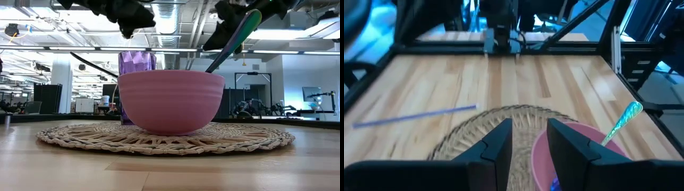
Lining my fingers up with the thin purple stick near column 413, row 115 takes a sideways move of 25.3 centimeters to the left.
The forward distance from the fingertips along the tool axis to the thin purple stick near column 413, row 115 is 26.9 centimeters.
